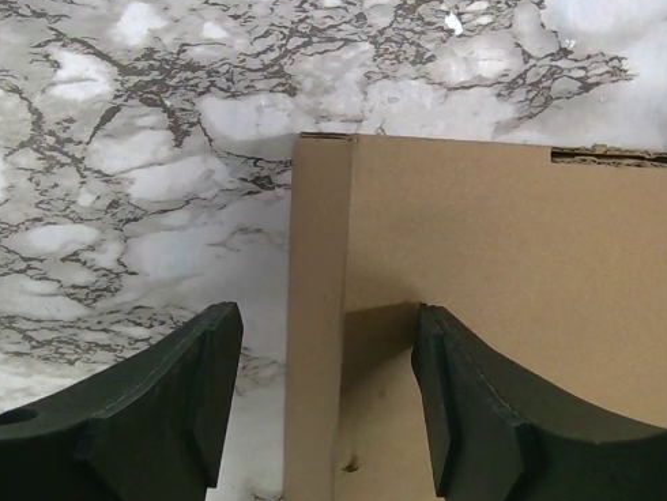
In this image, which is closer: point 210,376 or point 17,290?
point 210,376
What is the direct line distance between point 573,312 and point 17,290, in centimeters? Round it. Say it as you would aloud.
eighteen centimetres
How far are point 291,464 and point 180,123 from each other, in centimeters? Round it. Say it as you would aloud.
thirteen centimetres
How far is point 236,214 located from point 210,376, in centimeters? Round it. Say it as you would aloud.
eight centimetres
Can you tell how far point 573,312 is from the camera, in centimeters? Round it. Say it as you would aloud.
seventeen centimetres
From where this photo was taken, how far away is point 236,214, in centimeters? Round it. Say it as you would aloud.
nineteen centimetres
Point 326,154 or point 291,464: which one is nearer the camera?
point 326,154
